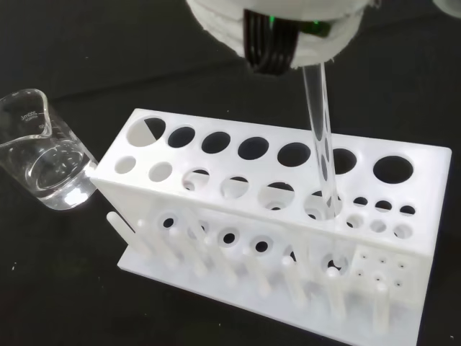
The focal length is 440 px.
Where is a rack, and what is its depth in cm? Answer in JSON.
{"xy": [274, 217], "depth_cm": 25.6}
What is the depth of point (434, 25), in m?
0.45
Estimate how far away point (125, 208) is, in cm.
34.6
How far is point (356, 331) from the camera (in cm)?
29.1
